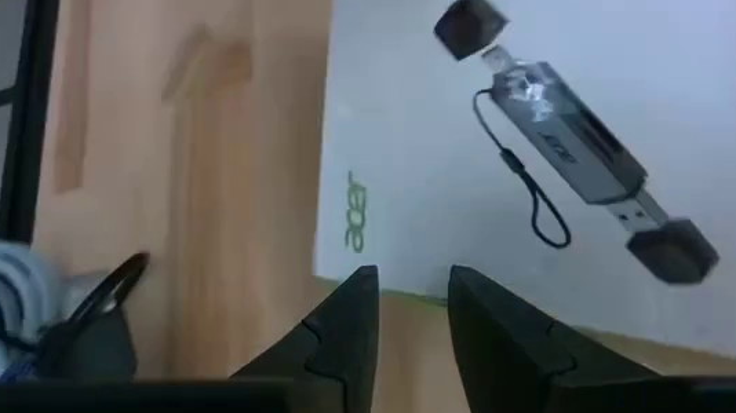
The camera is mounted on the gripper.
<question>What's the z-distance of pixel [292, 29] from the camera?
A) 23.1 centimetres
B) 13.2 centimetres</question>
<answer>B</answer>
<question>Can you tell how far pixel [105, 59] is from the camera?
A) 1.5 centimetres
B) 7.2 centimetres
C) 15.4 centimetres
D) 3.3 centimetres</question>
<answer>C</answer>
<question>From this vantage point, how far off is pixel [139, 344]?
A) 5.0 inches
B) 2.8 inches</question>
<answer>A</answer>
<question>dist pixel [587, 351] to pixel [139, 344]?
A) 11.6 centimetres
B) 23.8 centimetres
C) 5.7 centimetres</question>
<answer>A</answer>
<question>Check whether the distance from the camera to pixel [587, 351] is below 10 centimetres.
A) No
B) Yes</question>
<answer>B</answer>
